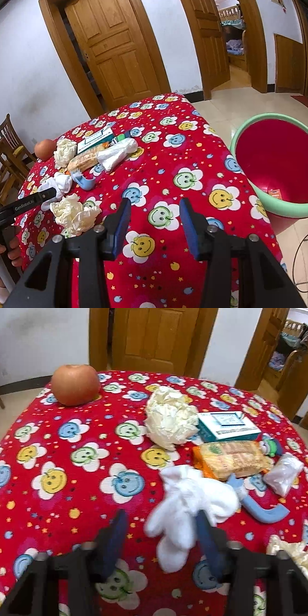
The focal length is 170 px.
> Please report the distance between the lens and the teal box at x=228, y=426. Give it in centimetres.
19.3 cm
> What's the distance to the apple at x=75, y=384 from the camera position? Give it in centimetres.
19.6 cm
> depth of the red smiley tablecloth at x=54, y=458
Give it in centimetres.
15.7 cm
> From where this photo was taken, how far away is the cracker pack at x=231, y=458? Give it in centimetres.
15.7 cm
